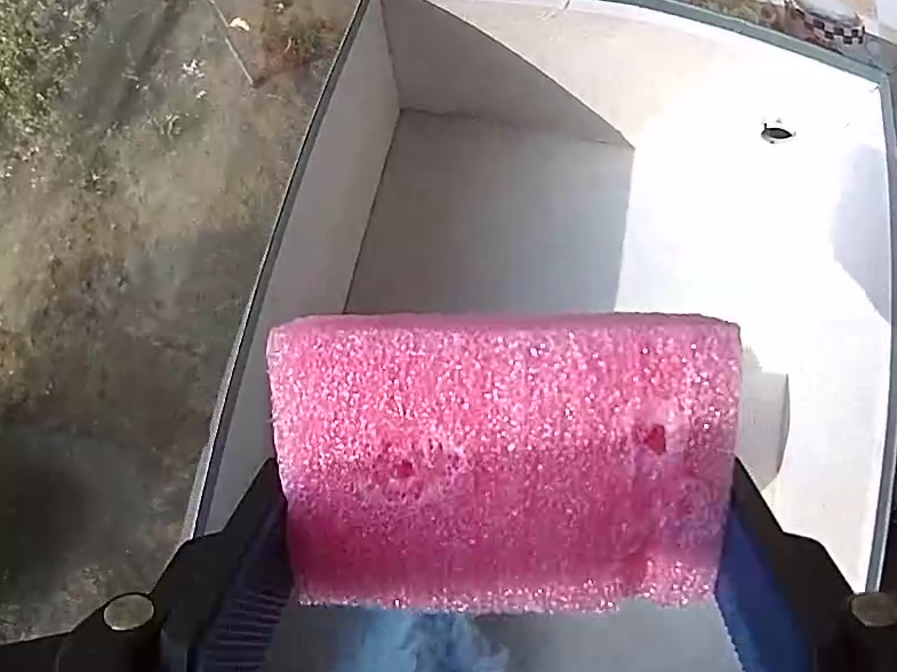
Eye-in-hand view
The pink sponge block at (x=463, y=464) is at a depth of 4 inches.
